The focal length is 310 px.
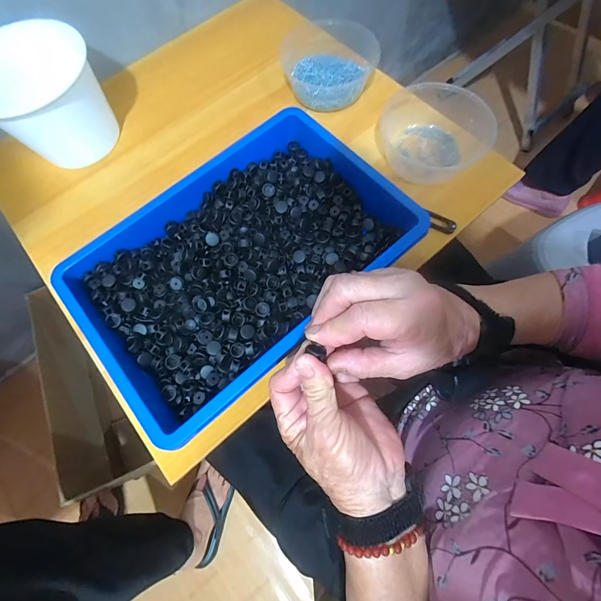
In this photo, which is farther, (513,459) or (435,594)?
(513,459)

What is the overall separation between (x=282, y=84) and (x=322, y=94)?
0.085 m

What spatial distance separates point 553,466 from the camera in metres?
0.218

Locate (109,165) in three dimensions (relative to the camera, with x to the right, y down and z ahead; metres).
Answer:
(-0.299, -0.211, 0.491)

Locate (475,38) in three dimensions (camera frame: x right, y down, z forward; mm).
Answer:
(684, -1027, 1230)

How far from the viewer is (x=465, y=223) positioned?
43.0 cm

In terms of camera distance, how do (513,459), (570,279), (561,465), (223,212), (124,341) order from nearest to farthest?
(561,465) → (513,459) → (570,279) → (124,341) → (223,212)

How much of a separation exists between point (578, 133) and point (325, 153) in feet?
2.338

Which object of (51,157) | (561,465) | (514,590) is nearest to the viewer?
(514,590)

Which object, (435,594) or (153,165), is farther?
(153,165)

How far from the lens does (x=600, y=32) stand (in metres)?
1.121

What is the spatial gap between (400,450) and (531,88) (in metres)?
1.206

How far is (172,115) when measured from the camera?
525 mm

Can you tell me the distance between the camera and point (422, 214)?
13.64 inches

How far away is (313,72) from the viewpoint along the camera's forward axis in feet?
1.632

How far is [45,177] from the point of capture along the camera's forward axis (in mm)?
499

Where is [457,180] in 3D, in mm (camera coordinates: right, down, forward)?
(218, -166, 436)

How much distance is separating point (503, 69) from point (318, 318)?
4.567 feet

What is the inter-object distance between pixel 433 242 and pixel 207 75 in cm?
47.5

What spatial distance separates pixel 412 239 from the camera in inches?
13.56

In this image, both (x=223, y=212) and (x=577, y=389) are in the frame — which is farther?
(x=223, y=212)

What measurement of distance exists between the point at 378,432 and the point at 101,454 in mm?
750

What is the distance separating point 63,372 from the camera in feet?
2.364
